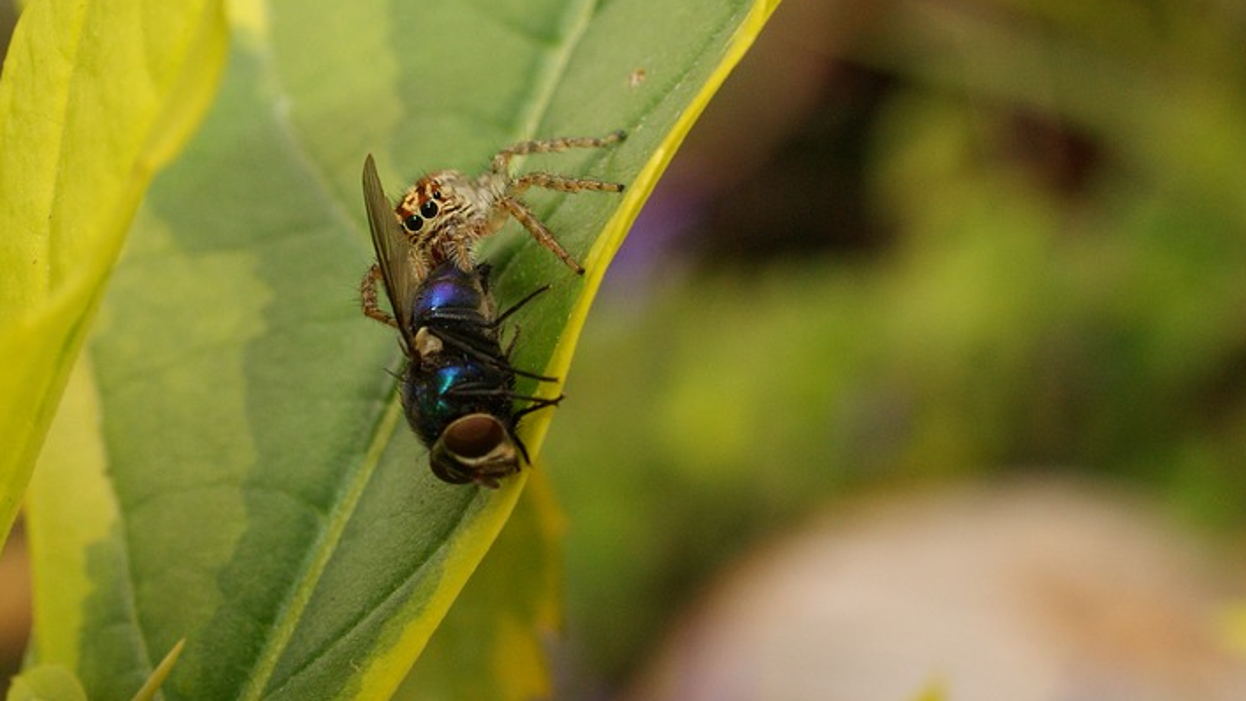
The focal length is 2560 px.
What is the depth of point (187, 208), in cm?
8.2
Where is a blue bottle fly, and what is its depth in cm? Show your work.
Pixel: (450, 354)
Opposite edges: (374, 161), (501, 479)
Size in the image = √((501 - 374)² + (479 - 161)²) = 342 px
True size ≈ 1.3 cm
Depth = focal length × true size / size in the image = 2560 × 1.3 / 342 = 9.7 cm
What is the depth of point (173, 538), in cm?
7.9
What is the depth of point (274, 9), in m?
0.086
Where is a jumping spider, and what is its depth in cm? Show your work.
Pixel: (482, 210)
Opposite edges: (363, 275), (626, 134)
Size in the image = √((626 - 363)² + (275 - 134)²) = 298 px
True size ≈ 1.1 cm
Depth = focal length × true size / size in the image = 2560 × 1.1 / 298 = 9.4 cm
